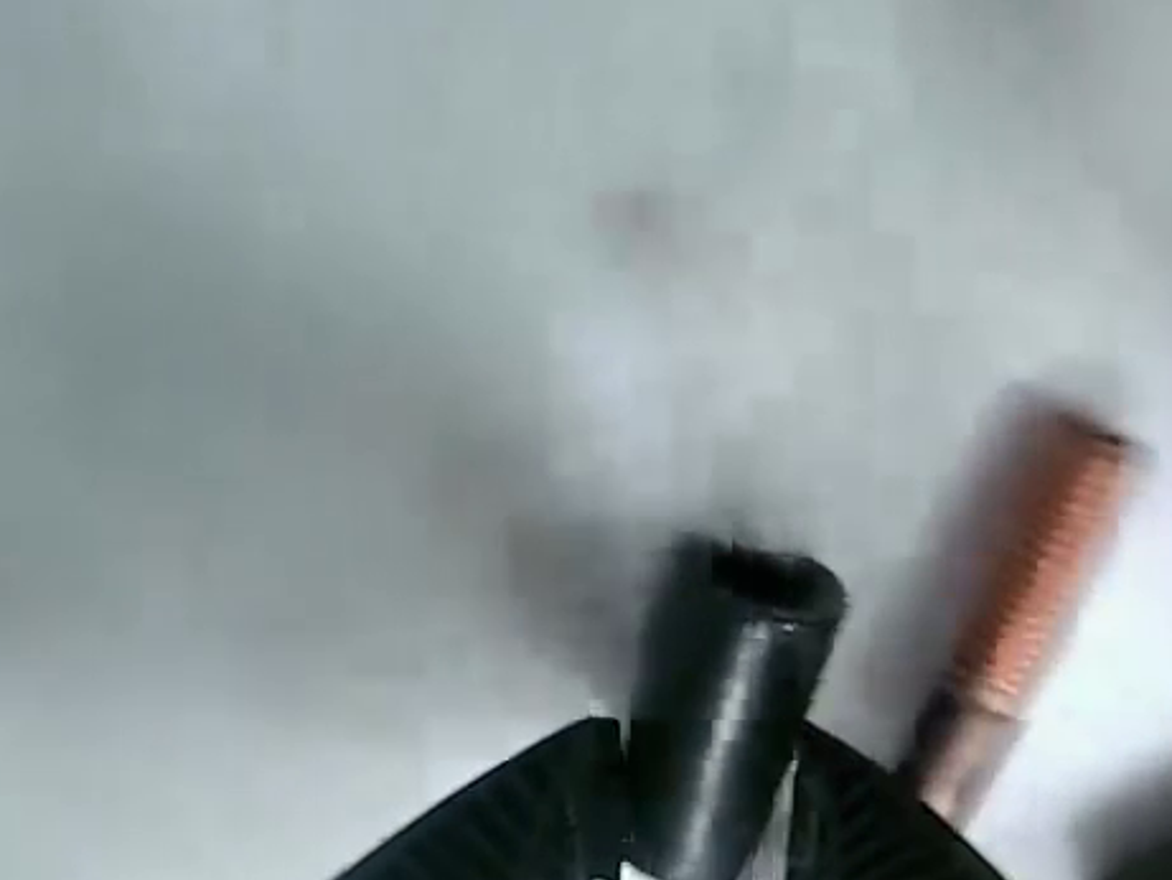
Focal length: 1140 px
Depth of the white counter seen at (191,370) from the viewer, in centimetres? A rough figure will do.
11
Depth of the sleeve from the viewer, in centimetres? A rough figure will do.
11
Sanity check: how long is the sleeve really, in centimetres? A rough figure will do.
4
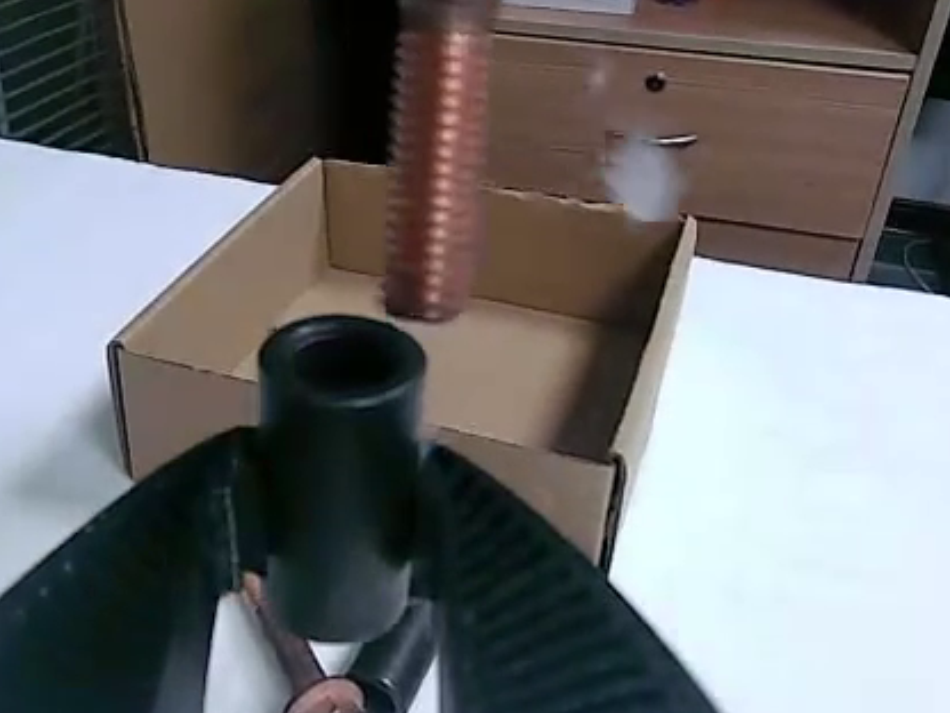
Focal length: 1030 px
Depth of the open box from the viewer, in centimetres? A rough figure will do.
30
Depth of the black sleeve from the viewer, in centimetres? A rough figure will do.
12
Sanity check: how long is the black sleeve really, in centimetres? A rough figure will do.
4
